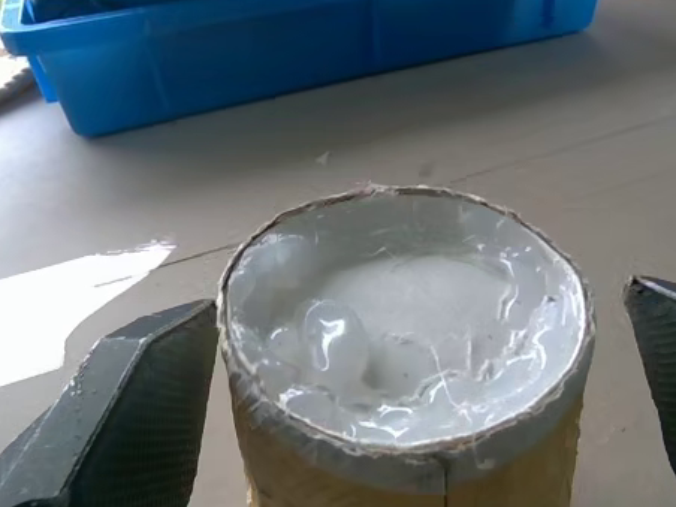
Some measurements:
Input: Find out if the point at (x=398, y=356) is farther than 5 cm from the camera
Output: yes
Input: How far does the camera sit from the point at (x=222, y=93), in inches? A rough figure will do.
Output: approximately 12 in
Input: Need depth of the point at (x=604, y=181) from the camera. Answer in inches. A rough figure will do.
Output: approximately 9 in
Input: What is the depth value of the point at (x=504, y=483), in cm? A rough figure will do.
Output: approximately 7 cm
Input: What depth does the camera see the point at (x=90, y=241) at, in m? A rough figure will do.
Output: approximately 0.22 m
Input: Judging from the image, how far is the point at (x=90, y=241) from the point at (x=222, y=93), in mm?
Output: approximately 110 mm
